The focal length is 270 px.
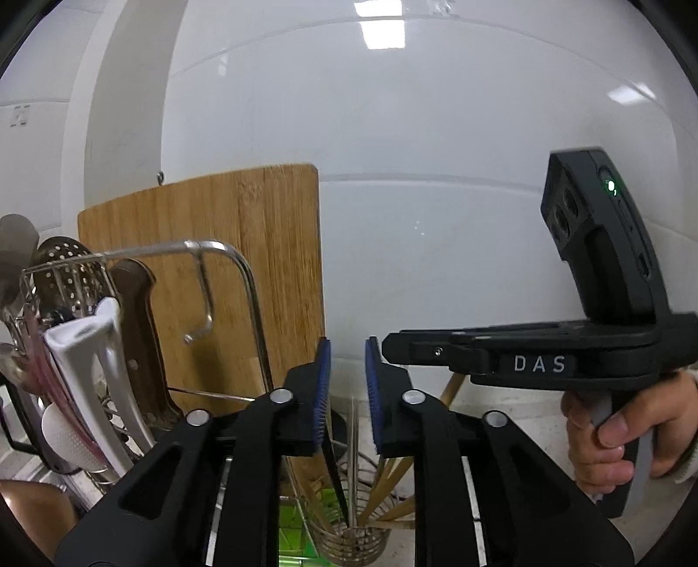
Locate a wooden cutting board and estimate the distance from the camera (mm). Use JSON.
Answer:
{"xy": [227, 270], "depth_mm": 177}

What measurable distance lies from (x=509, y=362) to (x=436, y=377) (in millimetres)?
406

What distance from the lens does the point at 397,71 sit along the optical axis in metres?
0.31

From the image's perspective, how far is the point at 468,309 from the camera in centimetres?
39.7

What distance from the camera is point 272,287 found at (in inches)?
7.18

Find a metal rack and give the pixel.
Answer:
[218,248]

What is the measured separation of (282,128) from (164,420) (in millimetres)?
418

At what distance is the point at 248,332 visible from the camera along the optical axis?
19.2 cm

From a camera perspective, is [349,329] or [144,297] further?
[349,329]

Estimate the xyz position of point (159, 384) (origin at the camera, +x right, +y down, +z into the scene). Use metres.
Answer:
(-0.113, 0.061, 0.128)

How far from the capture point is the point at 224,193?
162 mm

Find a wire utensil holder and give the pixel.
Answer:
(349, 541)

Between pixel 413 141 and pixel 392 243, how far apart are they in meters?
0.16

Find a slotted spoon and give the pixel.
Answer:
(66, 266)

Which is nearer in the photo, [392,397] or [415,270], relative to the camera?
[392,397]

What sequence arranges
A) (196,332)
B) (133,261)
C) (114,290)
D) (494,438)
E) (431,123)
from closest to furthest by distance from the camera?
(494,438) → (114,290) → (133,261) → (196,332) → (431,123)

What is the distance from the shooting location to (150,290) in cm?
12.3

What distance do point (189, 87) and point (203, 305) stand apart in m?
0.51

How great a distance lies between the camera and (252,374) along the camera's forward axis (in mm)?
203

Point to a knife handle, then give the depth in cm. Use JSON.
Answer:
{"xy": [140, 331], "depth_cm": 11.6}

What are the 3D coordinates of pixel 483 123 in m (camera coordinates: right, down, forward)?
(0.204, -0.237, 0.308)

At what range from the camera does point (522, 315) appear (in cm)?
37.8
